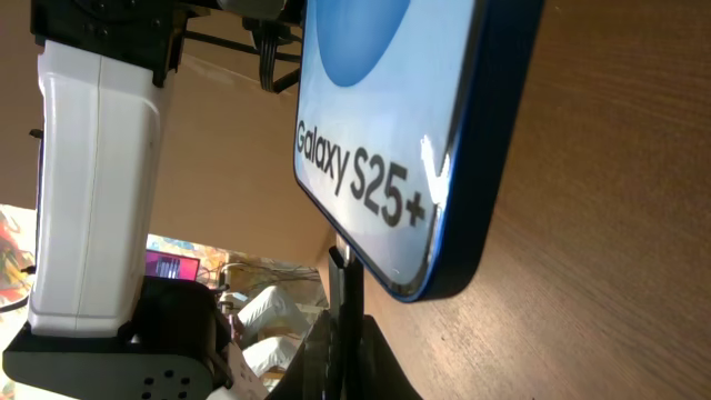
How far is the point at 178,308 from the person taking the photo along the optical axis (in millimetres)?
286

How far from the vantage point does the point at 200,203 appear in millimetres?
765

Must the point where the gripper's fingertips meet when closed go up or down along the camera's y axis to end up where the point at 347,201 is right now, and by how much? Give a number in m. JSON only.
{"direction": "up", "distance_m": 0.034}

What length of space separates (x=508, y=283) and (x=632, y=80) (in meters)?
0.227

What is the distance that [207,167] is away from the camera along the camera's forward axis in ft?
2.437

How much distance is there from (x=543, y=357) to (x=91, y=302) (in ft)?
1.228

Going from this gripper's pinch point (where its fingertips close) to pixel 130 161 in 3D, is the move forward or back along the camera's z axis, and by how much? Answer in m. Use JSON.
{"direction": "forward", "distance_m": 0.117}

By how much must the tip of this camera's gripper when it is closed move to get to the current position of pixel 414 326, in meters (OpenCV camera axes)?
(0.091, 0.149, 0.425)

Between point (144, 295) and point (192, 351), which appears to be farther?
point (144, 295)

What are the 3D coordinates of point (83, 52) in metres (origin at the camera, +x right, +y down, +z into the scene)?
(-0.138, -0.075, 0.184)

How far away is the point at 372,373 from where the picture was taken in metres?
0.062

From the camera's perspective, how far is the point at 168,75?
209 mm

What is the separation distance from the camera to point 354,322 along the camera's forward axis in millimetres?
84

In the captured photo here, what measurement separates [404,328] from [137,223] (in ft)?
1.372

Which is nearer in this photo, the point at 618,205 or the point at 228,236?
the point at 618,205

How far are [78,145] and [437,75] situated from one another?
22.6cm

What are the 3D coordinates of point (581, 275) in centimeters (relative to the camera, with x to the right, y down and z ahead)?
(20.7, 6.9, 32.3)

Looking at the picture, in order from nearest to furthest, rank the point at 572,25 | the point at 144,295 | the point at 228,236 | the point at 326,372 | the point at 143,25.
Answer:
the point at 326,372 < the point at 143,25 < the point at 144,295 < the point at 572,25 < the point at 228,236

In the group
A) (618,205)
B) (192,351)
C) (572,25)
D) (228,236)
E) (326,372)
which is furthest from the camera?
(228,236)

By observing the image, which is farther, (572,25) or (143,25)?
(572,25)

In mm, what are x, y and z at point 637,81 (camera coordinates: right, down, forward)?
(255, -105, 319)

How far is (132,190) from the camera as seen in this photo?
0.716ft

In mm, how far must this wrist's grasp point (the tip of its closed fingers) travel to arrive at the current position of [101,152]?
191

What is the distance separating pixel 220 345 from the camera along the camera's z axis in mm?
311

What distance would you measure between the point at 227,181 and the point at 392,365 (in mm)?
754

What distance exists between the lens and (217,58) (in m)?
0.689

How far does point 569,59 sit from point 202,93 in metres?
0.613
